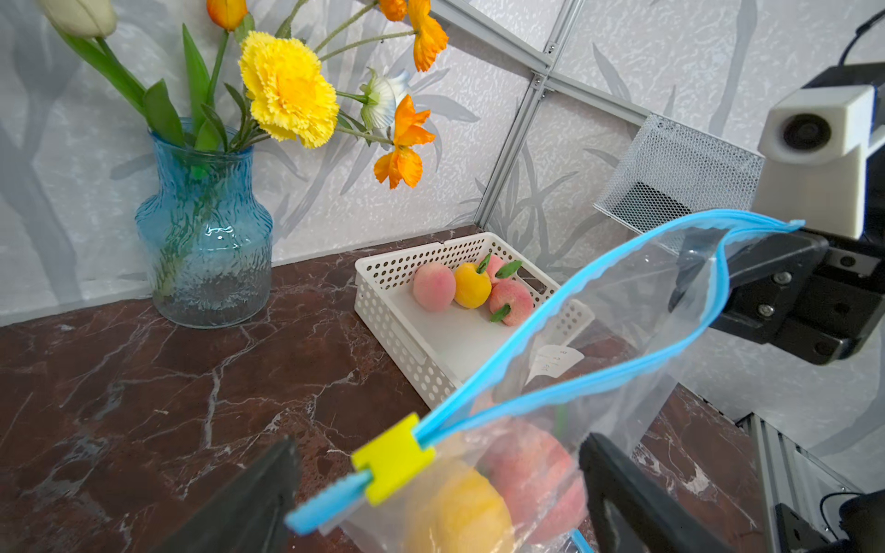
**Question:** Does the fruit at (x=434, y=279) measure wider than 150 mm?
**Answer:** No

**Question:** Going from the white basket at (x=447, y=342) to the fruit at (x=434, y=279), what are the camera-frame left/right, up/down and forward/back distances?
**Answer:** 20 mm to the left, 92 mm up and 10 mm forward

